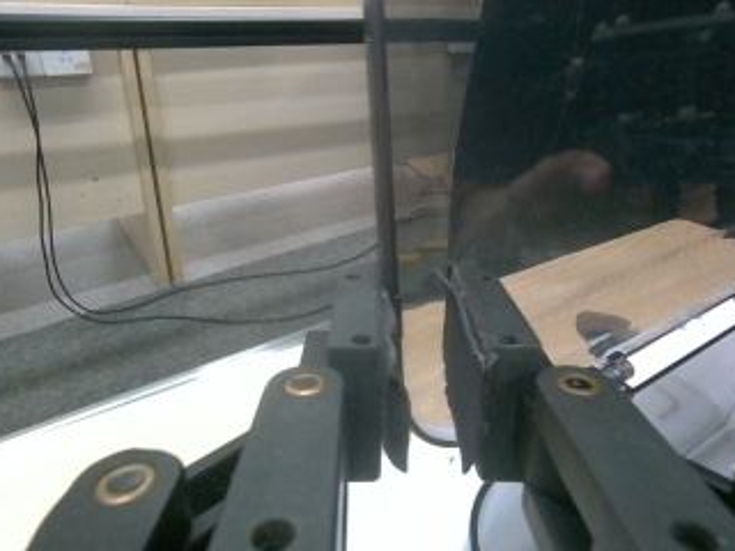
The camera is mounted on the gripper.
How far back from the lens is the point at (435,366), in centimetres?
Roughly 11.7 cm from the viewpoint.
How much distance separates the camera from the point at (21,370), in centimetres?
I'd estimate 110.4 cm.
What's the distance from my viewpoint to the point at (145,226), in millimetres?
It's 1303 mm away.
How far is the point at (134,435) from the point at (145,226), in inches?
Close to 46.2 in.
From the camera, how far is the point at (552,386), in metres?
Depth: 0.071 m.
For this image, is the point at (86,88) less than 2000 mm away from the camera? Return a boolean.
True
